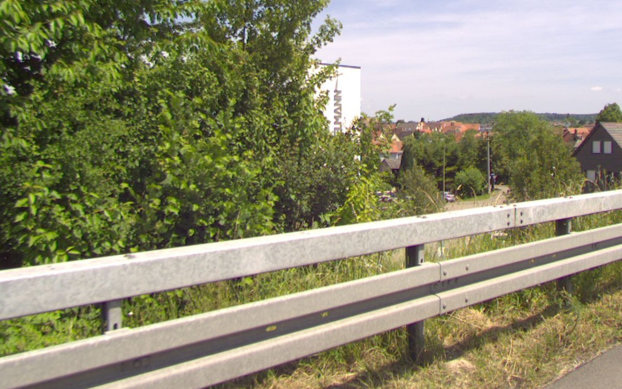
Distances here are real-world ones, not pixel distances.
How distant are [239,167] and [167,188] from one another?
770 mm

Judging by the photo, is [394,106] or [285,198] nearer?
[285,198]

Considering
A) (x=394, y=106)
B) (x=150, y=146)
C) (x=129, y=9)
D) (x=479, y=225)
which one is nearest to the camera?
(x=150, y=146)

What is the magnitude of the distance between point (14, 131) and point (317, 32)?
163 inches

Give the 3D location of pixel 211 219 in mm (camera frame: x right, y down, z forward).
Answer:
(-1069, 250, 6154)

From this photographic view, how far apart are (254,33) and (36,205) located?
372 cm

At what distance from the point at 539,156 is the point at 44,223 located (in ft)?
102

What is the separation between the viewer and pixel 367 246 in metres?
50.4

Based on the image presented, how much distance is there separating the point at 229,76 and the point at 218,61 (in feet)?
0.97

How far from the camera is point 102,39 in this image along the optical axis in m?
6.58

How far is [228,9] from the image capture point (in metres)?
7.16

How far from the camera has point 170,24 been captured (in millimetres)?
7556

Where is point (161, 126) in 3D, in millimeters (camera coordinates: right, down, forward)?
(-1536, -675, 5833)

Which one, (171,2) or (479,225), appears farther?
(479,225)

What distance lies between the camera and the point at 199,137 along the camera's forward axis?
276 inches

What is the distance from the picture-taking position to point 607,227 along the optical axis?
6136 mm

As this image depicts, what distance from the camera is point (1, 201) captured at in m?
5.55

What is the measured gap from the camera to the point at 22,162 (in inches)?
215

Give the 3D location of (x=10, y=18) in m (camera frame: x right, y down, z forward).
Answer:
(-2.86, -1.61, 5.30)

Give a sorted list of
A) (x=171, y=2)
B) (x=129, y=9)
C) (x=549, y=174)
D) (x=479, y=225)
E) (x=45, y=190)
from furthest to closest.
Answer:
(x=479, y=225)
(x=549, y=174)
(x=171, y=2)
(x=129, y=9)
(x=45, y=190)

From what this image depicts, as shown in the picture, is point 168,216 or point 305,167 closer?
point 168,216

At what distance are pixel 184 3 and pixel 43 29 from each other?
1610 millimetres

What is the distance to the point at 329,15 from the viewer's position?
26.0 ft
